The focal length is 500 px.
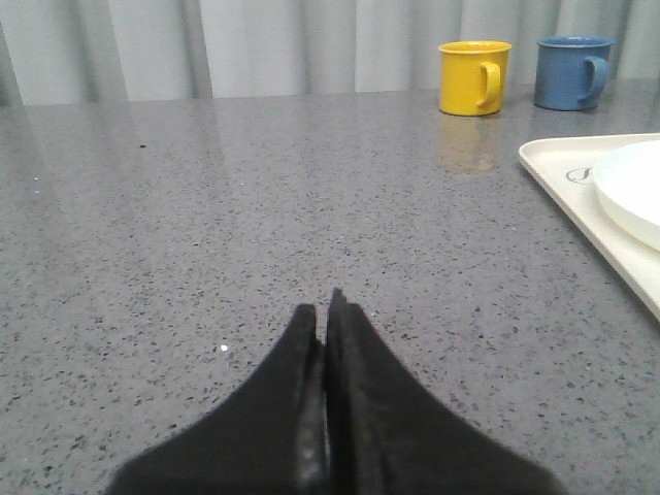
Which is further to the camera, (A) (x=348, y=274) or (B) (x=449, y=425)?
(A) (x=348, y=274)

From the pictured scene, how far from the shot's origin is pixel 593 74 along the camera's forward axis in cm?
51.5

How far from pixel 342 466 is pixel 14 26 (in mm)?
764

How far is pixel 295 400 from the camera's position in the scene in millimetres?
73

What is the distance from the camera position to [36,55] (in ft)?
2.200

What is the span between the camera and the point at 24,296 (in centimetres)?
27.1

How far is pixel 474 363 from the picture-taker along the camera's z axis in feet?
0.677

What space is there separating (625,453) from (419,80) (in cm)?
60.0

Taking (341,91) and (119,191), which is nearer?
(119,191)

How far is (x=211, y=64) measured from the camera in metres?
0.681

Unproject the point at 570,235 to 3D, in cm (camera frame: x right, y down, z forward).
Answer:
(14.1, 0.7, 29.8)

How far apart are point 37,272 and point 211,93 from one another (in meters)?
0.473

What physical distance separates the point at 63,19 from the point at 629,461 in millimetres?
742

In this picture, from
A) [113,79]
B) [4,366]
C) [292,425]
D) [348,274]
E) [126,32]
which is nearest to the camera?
[292,425]

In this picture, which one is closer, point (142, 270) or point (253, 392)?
point (253, 392)

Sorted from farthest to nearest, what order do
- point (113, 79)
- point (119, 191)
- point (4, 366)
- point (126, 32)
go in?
point (113, 79) → point (126, 32) → point (119, 191) → point (4, 366)

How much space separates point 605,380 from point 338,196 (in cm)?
21.7

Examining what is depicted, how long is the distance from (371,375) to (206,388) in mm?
140

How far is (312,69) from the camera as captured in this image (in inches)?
27.47

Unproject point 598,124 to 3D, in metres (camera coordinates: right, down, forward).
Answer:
(0.261, -0.098, 0.496)

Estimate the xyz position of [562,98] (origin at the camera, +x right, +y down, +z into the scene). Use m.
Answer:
(0.247, -0.134, 0.544)

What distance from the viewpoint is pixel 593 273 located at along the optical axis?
0.857 feet

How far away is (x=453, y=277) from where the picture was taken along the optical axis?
26.4 cm
